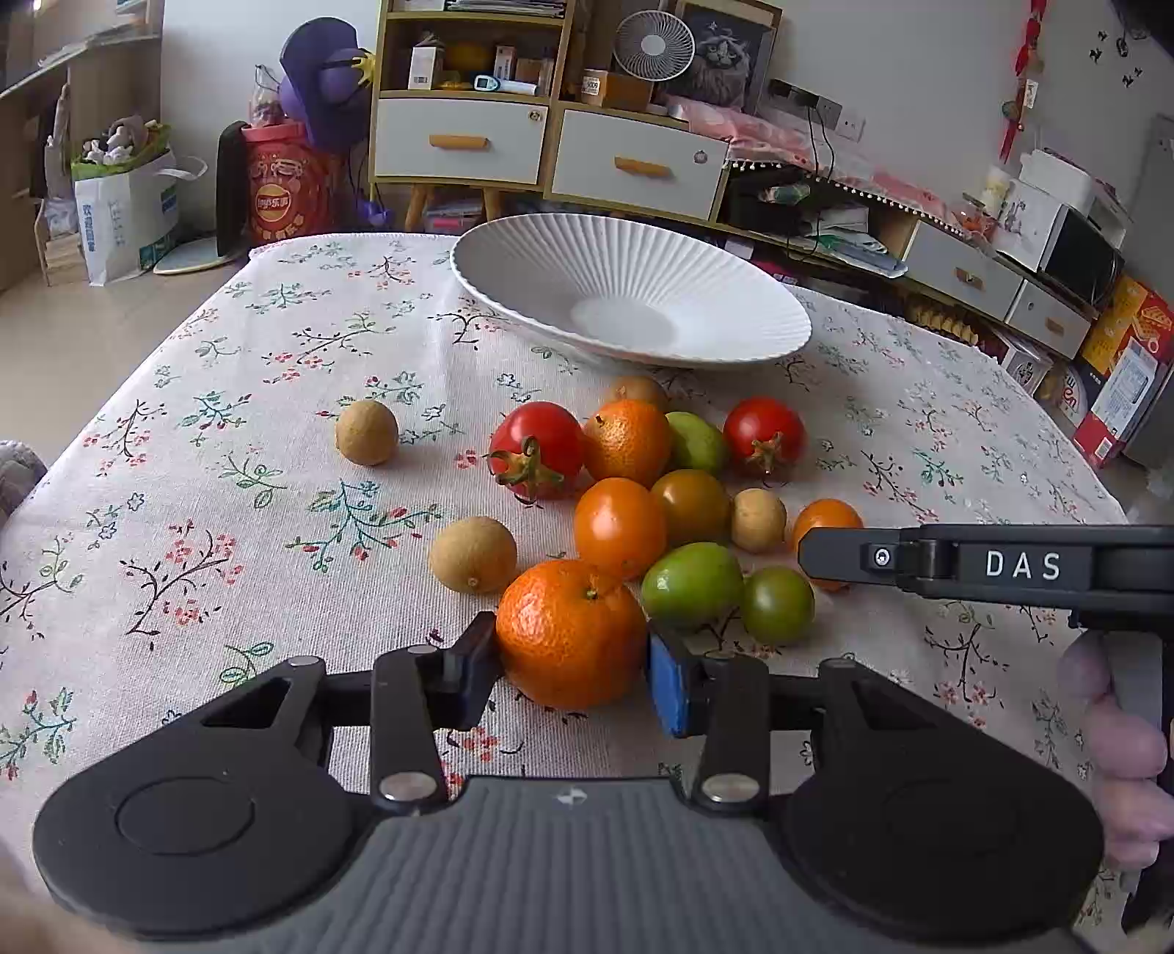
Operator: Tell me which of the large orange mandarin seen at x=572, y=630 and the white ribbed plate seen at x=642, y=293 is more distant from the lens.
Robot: white ribbed plate
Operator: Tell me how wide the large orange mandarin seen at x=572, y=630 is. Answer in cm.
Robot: 3.8
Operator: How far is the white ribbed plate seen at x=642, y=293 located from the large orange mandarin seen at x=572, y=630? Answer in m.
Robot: 0.275
